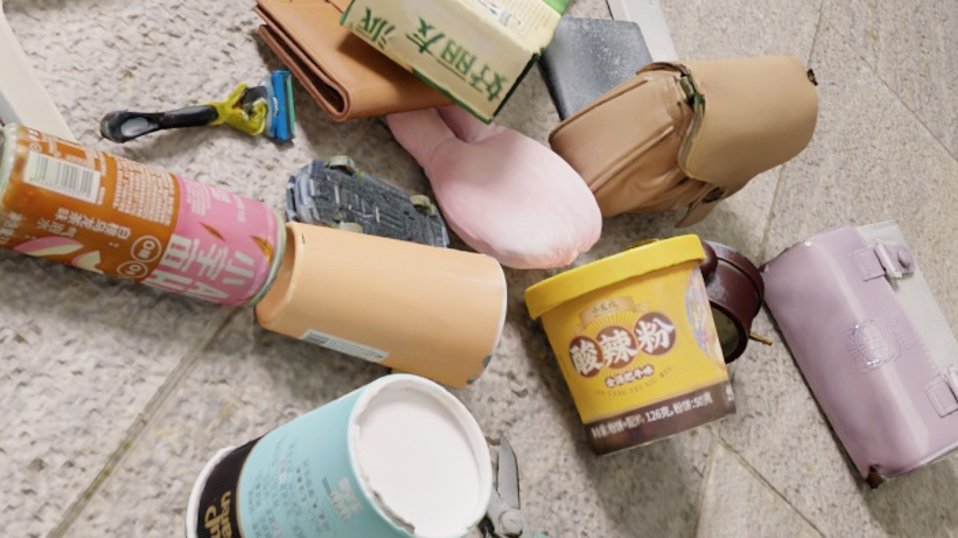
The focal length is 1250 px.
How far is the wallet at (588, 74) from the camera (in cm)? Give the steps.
Edge pixels: (546, 86), (639, 27)
Actual size ≈ 8.9 cm
Size in the image = √((639 − 546)² + (86 − 27)²) = 110 px
Distance = focal length × actual size ÷ size in the image = 1250 × 8.9 ÷ 110 = 101.1 cm
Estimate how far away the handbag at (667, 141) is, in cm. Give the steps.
Edge pixels: (595, 199), (801, 61)
Actual size ≈ 18.4 cm
Size in the image = √((801 − 595)² + (199 − 61)²) = 248 px
Distance = focal length × actual size ÷ size in the image = 1250 × 18.4 ÷ 248 = 92.7 cm
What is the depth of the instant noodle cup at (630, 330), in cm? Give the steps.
Edge pixels: (601, 258), (663, 439)
Actual size ≈ 12.2 cm
Size in the image = √((663 − 601)² + (439 − 258)²) = 191 px
Distance = focal length × actual size ÷ size in the image = 1250 × 12.2 ÷ 191 = 79.8 cm
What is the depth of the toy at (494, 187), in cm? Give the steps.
Edge pixels: (412, 111), (568, 266)
Actual size ≈ 14.7 cm
Size in the image = √((568 − 412)² + (266 − 111)²) = 220 px
Distance = focal length × actual size ÷ size in the image = 1250 × 14.7 ÷ 220 = 83.5 cm
